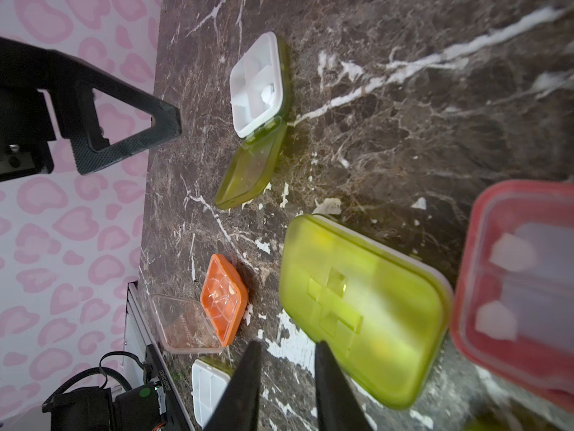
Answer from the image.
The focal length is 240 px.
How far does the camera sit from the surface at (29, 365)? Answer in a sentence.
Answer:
From the viewpoint of this photo, the surface at (29, 365) is 52.3 cm away.
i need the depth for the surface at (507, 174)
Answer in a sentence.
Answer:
As far as I can tell, the surface at (507, 174) is 10.4 cm from the camera.
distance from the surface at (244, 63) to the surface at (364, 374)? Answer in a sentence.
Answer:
The 3D distance between the surface at (244, 63) and the surface at (364, 374) comes to 23.8 cm.
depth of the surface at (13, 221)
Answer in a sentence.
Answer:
The camera depth at the surface at (13, 221) is 45.8 cm.
